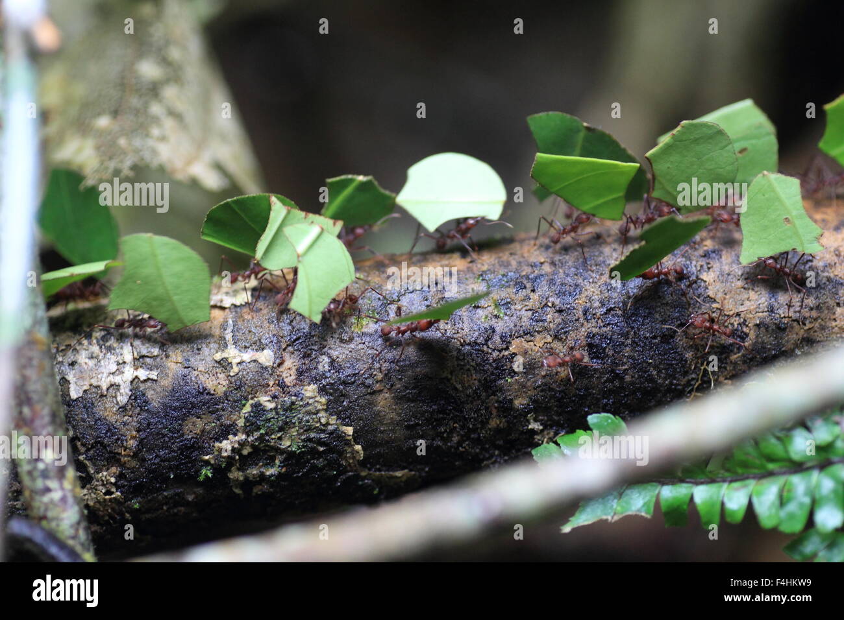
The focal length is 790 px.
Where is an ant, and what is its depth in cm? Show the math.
Position in the image: (456, 233)
Edges: (410, 246), (509, 224)
Size in pixels = √((509 − 410)² + (246 − 224)²) = 101 px
True size ≈ 1.4 cm
Depth = focal length × true size / size in pixels = 790 × 1.4 / 101 = 11.0 cm
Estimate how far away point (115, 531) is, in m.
0.09
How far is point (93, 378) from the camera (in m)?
0.09
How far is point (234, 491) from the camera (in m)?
0.09
